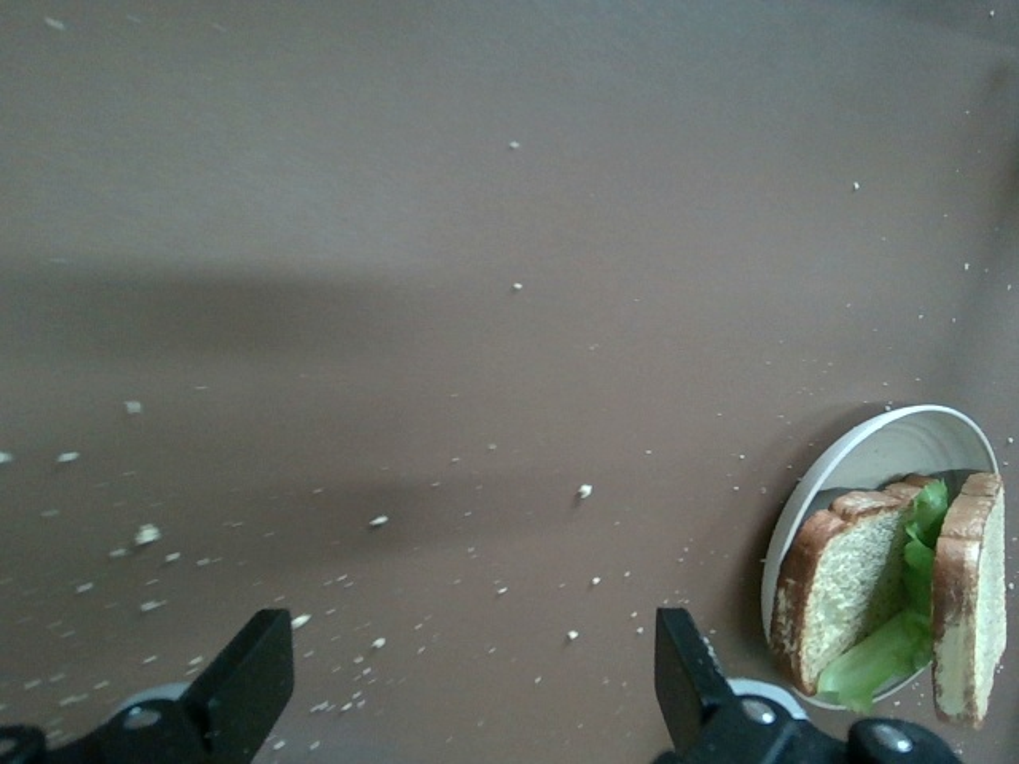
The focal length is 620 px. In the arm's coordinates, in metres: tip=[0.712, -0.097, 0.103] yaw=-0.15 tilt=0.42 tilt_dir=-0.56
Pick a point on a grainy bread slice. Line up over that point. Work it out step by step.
Grainy bread slice: pixel (967, 616)
Spot straight below the gripper: (390, 474)
Offset right in the picture: about 0.274 m
Offset up in the picture: about -0.096 m
Picture right, in the arm's axes = (cos(yaw), sin(yaw)) = (cos(-0.15), sin(-0.15)) = (0.989, -0.149)
Picture up, in the arm's axes = (-sin(yaw), cos(yaw)) = (0.149, 0.989)
Move = offset right * picture right + offset up * picture up = 0.274 * (0.989, -0.149) + (-0.096) * (0.149, 0.989) = (0.257, -0.136) m
New position = tip + move = (0.712, -0.097) + (0.257, -0.136) = (0.969, -0.233) m
Distance to move = sqrt(0.257^2 + (-0.136)^2) = 0.291 m
Lined up before moving (within 0.02 m)? 0.291 >= 0.02, so no
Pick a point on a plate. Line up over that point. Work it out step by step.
Plate: pixel (914, 438)
Spot straight below the gripper: (390, 474)
Offset right in the picture: about 0.326 m
Offset up in the picture: about -0.030 m, ignoring height (the point only appears above the landing spot because of the viewpoint)
Picture right, in the arm's axes = (cos(yaw), sin(yaw)) = (cos(-0.15), sin(-0.15)) = (0.989, -0.149)
Picture up, in the arm's axes = (-sin(yaw), cos(yaw)) = (0.149, 0.989)
Move = offset right * picture right + offset up * picture up = 0.326 * (0.989, -0.149) + (-0.030) * (0.149, 0.989) = (0.318, -0.078) m
New position = tip + move = (0.712, -0.097) + (0.318, -0.078) = (1.030, -0.175) m
Distance to move = sqrt(0.318^2 + (-0.078)^2) = 0.327 m
Lined up before moving (within 0.02 m)? 0.327 >= 0.02, so no
